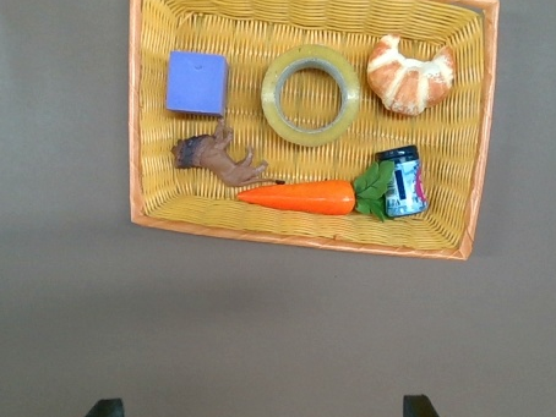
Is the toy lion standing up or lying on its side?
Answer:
The toy lion is lying on its side.
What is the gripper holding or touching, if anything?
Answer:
Nothing
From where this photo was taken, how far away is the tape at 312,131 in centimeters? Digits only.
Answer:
56.9
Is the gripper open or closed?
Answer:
Open
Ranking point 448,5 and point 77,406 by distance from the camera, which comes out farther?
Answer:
point 77,406
